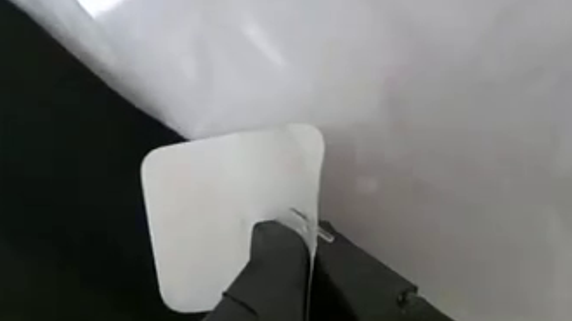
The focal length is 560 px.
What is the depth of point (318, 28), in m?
0.121
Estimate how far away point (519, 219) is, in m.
0.112
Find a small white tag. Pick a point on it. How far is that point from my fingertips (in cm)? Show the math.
Where the fingertips would meet: at (303, 259), depth ≈ 11.0 cm
Small white tag: at (224, 183), depth ≈ 12.7 cm
Forward = object depth - fingertip depth = 12.7 - 11.0 = 1.7 cm
Right of the fingertips ≈ -1.6 cm
Down from the fingertips ≈ -1.4 cm
Distance = √(forward² + right² + down²) = √(1.7² + (-1.6)² + (-1.4)²) = 2.7 cm
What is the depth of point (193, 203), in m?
0.129
